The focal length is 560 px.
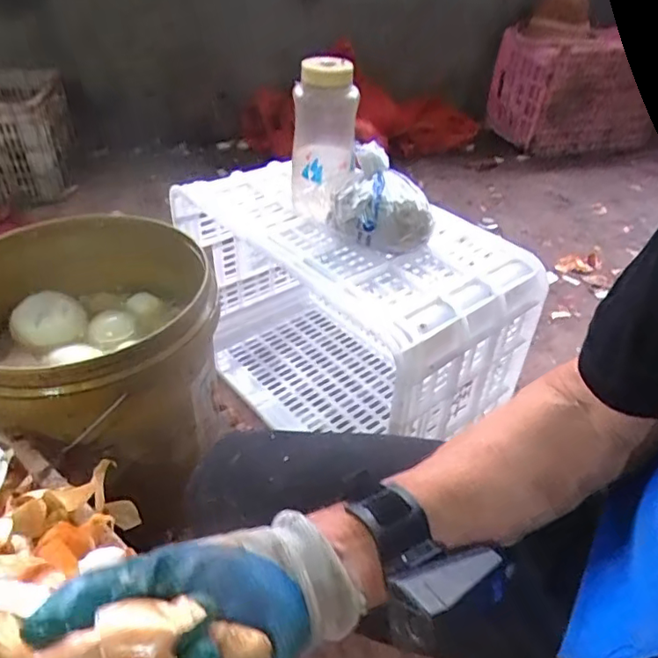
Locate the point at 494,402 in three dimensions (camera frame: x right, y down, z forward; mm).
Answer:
(256, 114, 858)

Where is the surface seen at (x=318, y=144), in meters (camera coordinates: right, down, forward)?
(-0.014, -0.251, 0.757)

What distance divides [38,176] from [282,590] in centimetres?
195.4

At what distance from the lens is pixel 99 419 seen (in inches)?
22.44

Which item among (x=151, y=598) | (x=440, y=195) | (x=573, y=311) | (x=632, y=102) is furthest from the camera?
(x=632, y=102)

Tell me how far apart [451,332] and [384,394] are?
376mm

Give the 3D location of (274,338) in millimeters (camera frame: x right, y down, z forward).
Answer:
(-111, 19, 1138)

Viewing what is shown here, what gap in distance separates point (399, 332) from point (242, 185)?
1.458ft

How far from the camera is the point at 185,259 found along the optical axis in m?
0.845

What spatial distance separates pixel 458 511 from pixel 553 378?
114 mm

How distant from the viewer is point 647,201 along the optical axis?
174.0cm

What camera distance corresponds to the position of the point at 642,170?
1.929 metres

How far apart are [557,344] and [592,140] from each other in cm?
118.3

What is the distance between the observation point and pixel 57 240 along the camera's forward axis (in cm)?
75.2

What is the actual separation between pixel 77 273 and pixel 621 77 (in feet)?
6.185

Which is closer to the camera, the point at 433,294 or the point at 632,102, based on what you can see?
the point at 433,294

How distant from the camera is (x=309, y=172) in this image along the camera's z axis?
2.462ft

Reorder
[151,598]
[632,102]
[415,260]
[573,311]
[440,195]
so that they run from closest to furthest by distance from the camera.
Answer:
[151,598], [415,260], [573,311], [440,195], [632,102]

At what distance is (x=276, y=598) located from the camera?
0.266m

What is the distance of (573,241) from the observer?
152.4 cm

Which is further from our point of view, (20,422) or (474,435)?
(20,422)

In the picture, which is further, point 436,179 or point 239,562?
point 436,179

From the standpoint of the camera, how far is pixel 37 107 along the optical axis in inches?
70.11
